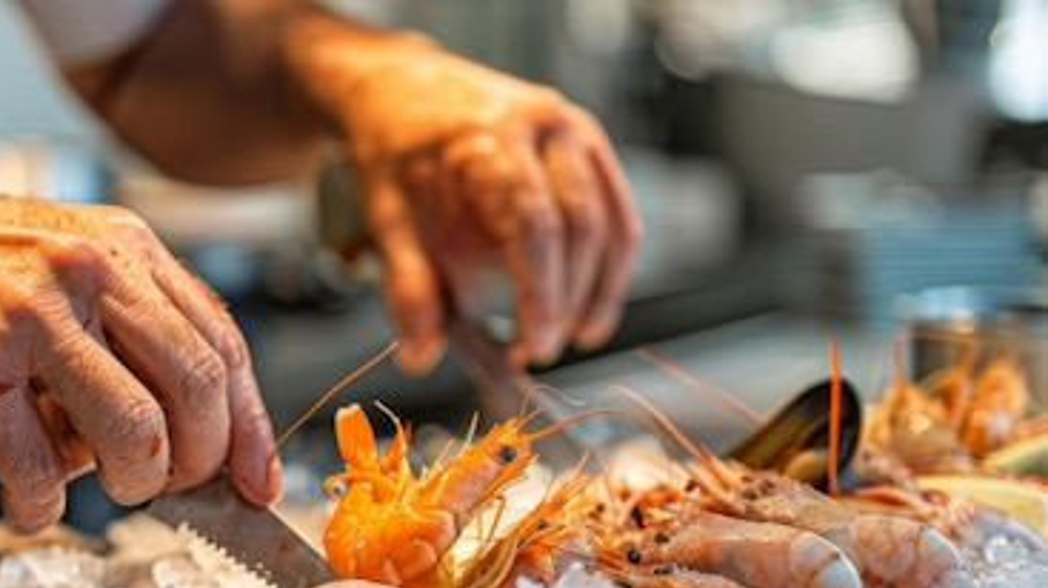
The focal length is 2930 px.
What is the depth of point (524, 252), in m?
1.15
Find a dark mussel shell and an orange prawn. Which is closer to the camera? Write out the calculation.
Dark mussel shell: pixel (806, 438), depth ≈ 94.9 cm
Orange prawn: pixel (409, 500), depth ≈ 85.2 cm
Compare the depths: 85.2 < 94.9
Closer: orange prawn
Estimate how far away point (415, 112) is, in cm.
118.4
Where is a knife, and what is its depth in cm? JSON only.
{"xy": [247, 535], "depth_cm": 86.9}
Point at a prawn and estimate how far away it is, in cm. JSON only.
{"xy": [866, 540], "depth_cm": 83.2}
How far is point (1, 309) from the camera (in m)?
0.81
